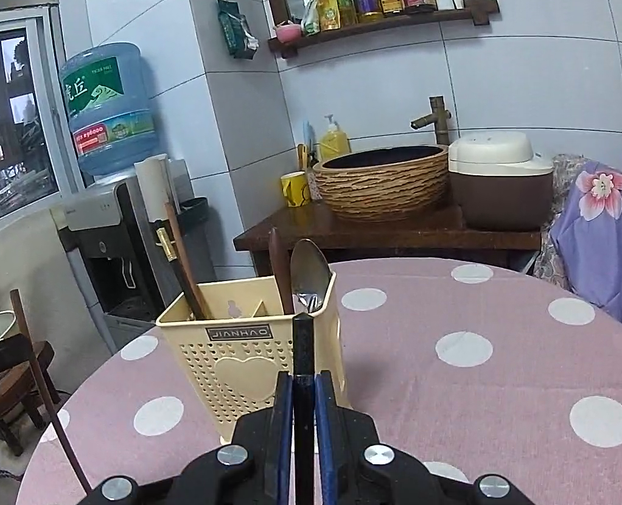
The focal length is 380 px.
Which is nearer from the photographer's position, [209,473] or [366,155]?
[209,473]

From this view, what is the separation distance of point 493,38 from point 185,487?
125.7cm

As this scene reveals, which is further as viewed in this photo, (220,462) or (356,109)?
(356,109)

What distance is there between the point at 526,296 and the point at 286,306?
1.216 feet

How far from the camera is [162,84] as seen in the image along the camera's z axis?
3.287 feet

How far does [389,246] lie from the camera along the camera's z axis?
0.837m

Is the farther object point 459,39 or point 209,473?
point 459,39

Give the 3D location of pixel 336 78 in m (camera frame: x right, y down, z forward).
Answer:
(0.088, -0.601, 1.186)

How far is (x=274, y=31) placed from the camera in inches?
46.62

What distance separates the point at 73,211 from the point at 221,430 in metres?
0.943

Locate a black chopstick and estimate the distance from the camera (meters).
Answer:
[302,345], 0.118 meters

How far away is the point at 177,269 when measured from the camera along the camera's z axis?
326mm

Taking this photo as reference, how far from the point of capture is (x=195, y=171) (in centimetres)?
108.4

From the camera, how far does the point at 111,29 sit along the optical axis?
992 millimetres

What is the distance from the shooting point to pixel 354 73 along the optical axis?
1154mm

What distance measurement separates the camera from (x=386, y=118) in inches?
46.26

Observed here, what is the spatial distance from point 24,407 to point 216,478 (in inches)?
31.45

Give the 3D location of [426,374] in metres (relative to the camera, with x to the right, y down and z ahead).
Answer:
(0.128, 0.132, 0.383)
